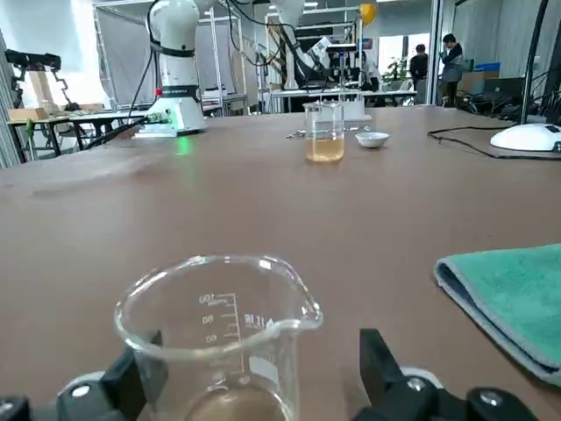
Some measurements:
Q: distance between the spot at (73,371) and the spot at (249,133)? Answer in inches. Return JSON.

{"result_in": 37.0}

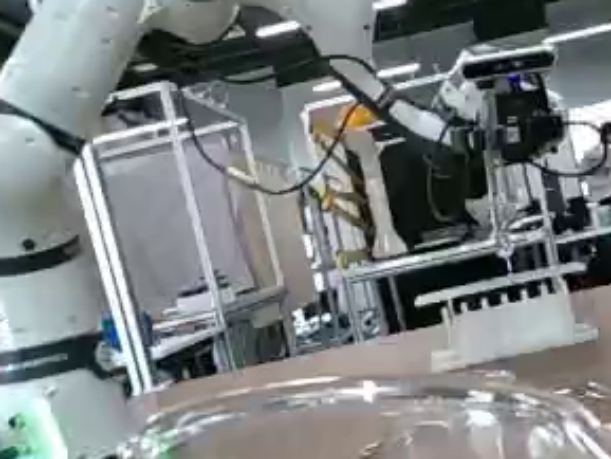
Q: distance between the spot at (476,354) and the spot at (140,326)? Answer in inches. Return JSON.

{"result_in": 32.7}

